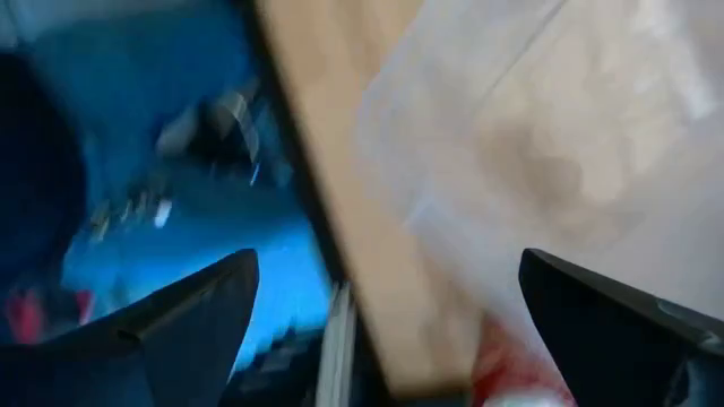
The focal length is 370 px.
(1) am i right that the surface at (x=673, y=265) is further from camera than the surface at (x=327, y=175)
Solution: no
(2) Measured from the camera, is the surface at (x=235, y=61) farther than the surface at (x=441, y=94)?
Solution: yes
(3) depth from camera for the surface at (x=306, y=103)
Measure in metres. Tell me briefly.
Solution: The depth of the surface at (x=306, y=103) is 0.335 m.
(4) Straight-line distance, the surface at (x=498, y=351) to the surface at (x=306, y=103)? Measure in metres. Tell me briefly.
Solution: The 3D distance between the surface at (x=498, y=351) and the surface at (x=306, y=103) comes to 0.272 m.
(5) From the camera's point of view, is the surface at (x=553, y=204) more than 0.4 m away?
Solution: no
